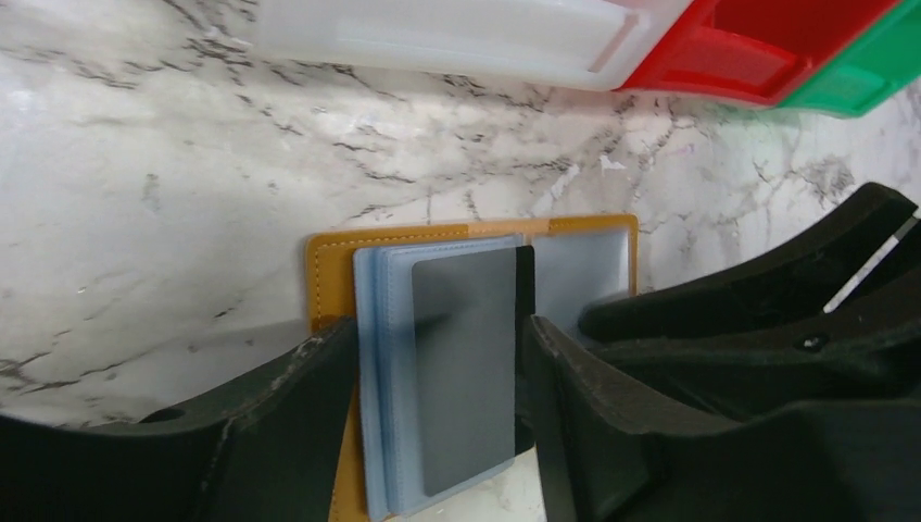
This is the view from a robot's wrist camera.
**So how long's the grey card located at <462, 283>? Report lengths in inches.**
approx. 3.5 inches

**If I'm looking through this camera, how far away is the red bin located at <743, 49>? Report lengths in inches.**
approx. 7.1 inches

**Estimate the true distance between the grey card located at <462, 283> and the red bin located at <743, 49>. Report lengths in inches.**
approx. 5.6 inches

